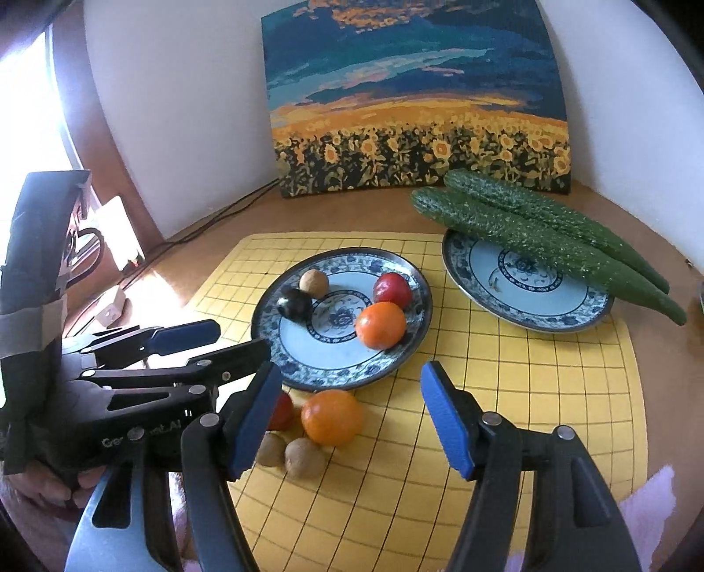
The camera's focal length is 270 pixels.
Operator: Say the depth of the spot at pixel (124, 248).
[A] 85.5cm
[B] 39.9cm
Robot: B
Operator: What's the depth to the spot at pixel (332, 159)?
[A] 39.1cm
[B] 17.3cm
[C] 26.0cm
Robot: A
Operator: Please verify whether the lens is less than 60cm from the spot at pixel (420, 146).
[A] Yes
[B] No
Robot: A
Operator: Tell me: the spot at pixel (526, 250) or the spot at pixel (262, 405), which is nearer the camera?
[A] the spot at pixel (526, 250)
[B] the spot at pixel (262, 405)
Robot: B
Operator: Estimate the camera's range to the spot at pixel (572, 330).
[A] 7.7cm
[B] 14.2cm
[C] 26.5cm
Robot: B
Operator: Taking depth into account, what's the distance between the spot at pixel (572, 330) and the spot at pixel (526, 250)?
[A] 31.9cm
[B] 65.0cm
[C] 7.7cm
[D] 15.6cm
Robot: C
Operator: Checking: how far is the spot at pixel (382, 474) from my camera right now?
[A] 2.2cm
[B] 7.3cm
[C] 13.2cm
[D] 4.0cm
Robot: C
